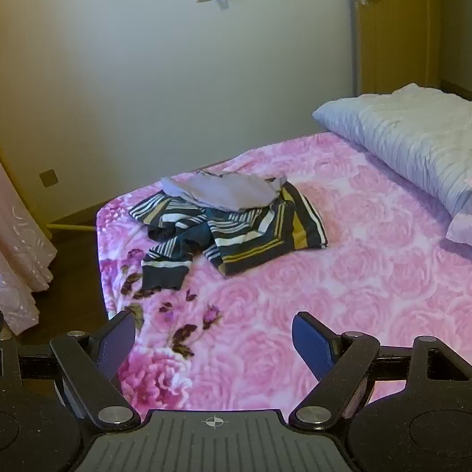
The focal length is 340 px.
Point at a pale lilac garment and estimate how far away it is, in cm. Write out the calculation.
Position in the image: (228, 190)
Opposite edges: (161, 188), (278, 194)
Apparent size = √((278 − 161)² + (194 − 188)²) = 117 px
True size ≈ 29.4 cm
Depth = focal length × true size ÷ apparent size = 340 × 29.4 ÷ 117 = 85.4 cm
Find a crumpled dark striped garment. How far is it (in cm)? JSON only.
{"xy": [228, 231], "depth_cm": 69.8}
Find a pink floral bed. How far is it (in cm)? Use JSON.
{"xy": [350, 286], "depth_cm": 61.5}
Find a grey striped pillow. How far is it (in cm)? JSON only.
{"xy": [422, 145], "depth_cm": 72.6}
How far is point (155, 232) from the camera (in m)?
0.774
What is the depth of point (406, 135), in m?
0.774
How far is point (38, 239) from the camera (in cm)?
136.0
